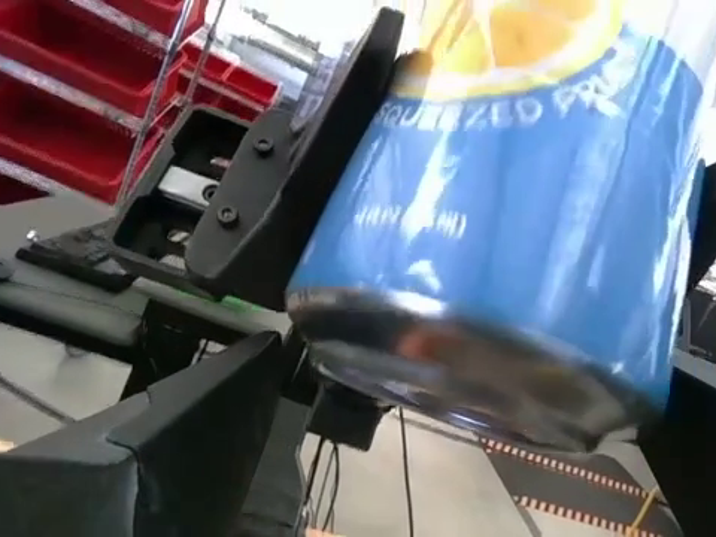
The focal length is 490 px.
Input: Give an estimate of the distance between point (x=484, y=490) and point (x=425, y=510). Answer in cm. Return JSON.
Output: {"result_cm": 50.7}
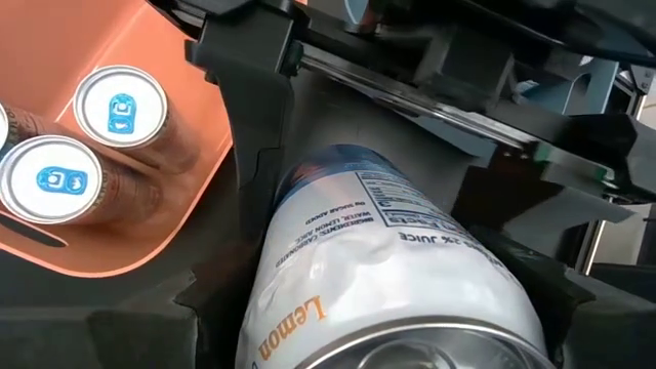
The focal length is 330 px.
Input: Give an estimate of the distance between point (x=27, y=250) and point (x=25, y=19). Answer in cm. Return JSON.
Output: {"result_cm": 17.1}
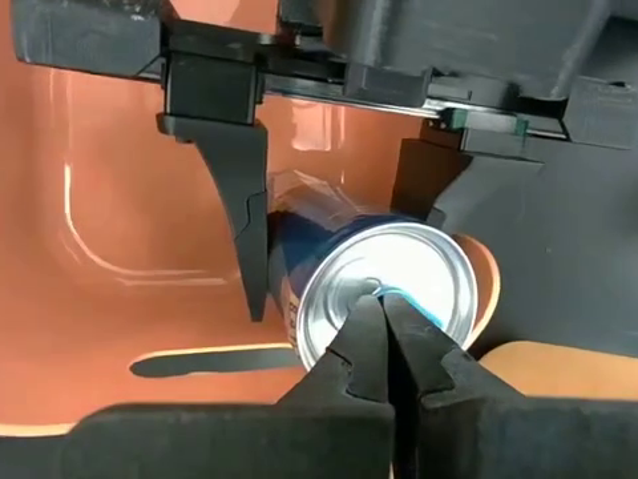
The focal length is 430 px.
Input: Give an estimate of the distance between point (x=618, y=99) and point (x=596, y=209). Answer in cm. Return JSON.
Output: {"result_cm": 22.1}
